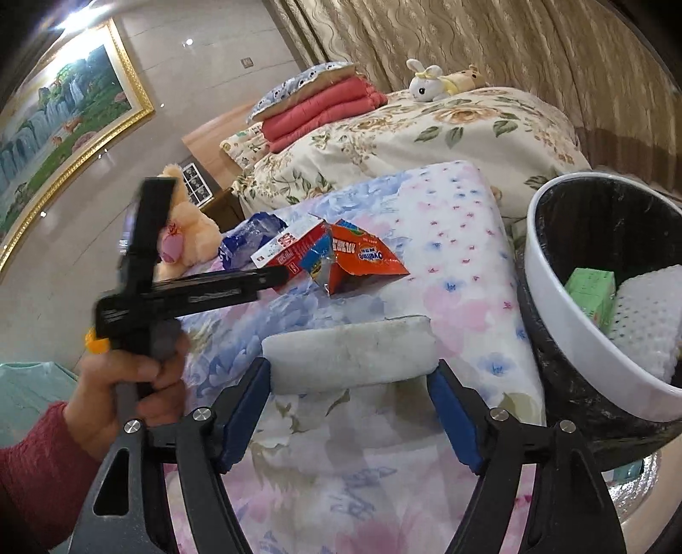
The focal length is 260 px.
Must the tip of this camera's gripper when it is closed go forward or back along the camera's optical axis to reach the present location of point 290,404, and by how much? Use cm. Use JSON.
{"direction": "forward", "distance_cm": 2.7}

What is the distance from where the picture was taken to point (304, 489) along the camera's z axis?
0.109 m

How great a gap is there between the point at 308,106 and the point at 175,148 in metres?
0.899

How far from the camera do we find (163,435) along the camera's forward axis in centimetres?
6.1

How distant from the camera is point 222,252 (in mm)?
323

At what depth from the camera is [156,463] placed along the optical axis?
0.173 ft

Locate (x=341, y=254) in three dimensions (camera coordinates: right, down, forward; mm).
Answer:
(-4, -28, 191)

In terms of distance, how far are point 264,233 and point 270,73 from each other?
80.29 inches

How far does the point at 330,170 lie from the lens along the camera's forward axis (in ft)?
2.671

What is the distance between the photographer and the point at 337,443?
12.5 centimetres

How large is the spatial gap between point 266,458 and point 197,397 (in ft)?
0.349

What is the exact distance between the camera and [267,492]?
4.43 inches

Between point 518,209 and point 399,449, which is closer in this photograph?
point 399,449

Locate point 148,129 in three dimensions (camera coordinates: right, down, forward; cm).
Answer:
(-118.3, -97.5, 100.0)

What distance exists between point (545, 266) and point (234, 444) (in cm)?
15.2

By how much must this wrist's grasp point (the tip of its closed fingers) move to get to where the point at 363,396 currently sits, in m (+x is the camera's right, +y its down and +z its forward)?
(0.008, 0.022, 0.012)

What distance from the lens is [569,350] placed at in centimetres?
9.0

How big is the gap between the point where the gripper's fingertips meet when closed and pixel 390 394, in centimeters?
3.1

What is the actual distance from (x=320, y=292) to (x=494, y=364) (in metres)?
0.152

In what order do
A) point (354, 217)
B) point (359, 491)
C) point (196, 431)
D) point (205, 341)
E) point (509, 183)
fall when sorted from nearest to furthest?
point (196, 431) < point (359, 491) < point (205, 341) < point (354, 217) < point (509, 183)

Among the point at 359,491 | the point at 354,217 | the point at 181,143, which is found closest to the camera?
the point at 359,491

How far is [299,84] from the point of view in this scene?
0.896 meters

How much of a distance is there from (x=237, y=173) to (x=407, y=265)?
146.4 cm

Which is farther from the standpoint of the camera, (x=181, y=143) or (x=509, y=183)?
(x=181, y=143)

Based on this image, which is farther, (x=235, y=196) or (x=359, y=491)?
(x=235, y=196)

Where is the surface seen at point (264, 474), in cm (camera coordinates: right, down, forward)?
(-4.8, 10.6, 12.0)

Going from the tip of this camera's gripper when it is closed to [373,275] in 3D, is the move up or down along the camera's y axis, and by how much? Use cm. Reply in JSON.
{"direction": "up", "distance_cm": 5.0}
